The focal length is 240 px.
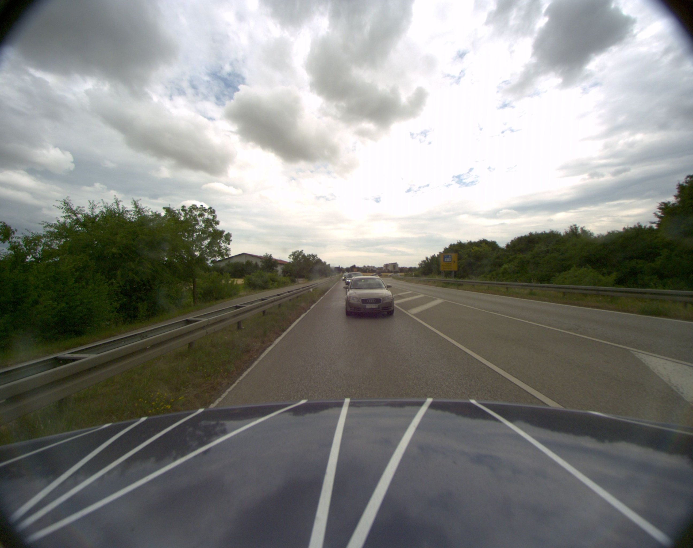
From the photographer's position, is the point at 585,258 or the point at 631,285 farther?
the point at 585,258

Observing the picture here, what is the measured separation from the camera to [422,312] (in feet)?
32.6

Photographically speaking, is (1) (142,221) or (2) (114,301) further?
(1) (142,221)

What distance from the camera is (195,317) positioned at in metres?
10.3

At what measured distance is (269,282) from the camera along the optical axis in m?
28.5

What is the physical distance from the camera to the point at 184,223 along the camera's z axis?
11.7 meters

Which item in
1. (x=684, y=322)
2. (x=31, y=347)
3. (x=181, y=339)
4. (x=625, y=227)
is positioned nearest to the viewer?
(x=181, y=339)

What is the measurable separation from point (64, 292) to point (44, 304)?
56 cm

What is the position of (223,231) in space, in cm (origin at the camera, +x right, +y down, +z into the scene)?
(-774, -280, 1509)

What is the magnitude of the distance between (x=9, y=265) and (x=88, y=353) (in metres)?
3.09

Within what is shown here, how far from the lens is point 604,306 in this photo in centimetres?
895

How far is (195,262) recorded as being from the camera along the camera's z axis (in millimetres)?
12677

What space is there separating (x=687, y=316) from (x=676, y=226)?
13.3 metres

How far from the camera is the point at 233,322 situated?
5.36 metres

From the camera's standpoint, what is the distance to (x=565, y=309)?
965cm

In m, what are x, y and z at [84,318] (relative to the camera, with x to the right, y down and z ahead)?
(-6.82, 1.07, 6.29)

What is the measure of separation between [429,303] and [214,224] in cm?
1327

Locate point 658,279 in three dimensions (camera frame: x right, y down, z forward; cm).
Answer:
(2083, 17, 1634)

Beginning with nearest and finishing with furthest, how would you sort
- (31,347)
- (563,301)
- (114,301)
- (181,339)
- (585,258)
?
(181,339), (31,347), (114,301), (563,301), (585,258)

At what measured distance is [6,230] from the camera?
23.3ft

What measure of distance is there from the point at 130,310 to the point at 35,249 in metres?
4.23

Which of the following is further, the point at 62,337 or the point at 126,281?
the point at 126,281

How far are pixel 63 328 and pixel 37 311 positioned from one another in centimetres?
108
